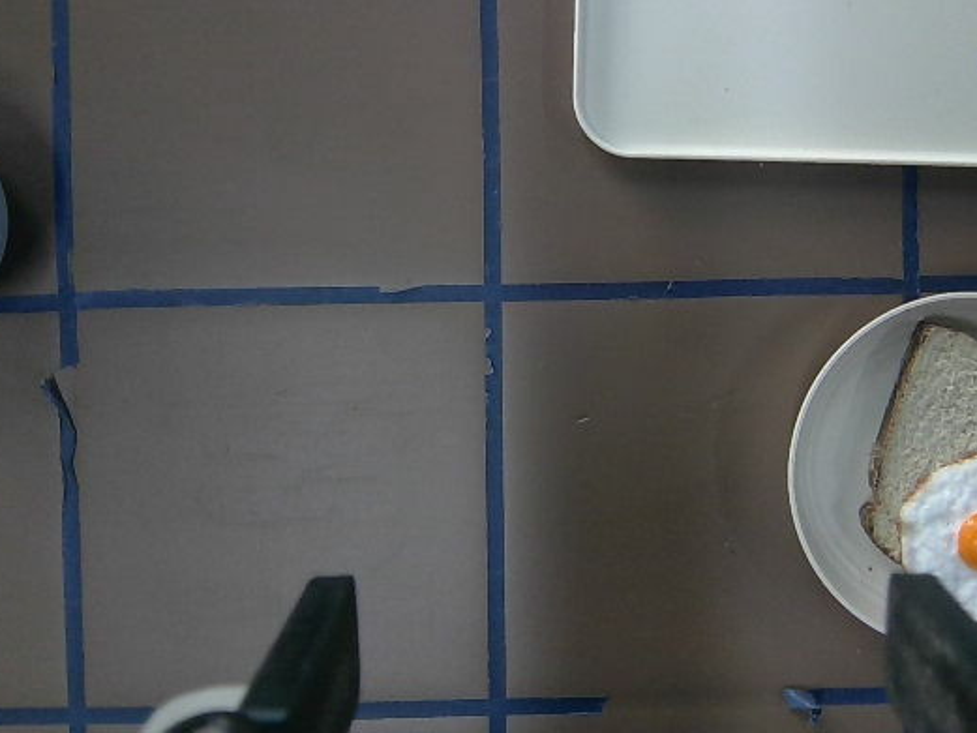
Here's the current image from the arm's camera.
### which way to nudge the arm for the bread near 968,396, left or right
Right.

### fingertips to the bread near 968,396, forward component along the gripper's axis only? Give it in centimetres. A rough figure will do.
32 cm.

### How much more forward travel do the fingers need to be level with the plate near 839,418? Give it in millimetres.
328 mm.

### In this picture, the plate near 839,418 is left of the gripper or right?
Right.

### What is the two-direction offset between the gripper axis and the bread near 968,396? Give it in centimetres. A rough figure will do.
22 cm right, 4 cm down.

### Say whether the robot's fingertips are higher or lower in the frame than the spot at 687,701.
Higher.

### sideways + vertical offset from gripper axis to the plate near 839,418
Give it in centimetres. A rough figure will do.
15 cm right, 5 cm down.

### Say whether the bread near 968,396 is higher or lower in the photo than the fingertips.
Higher.

